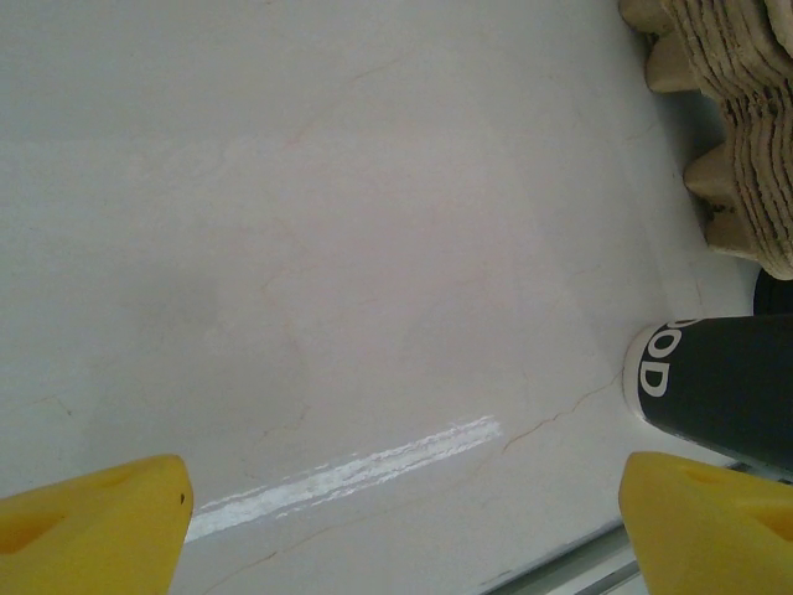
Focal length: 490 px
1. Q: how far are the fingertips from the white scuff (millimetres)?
130 mm
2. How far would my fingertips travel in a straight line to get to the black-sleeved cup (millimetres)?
204 mm
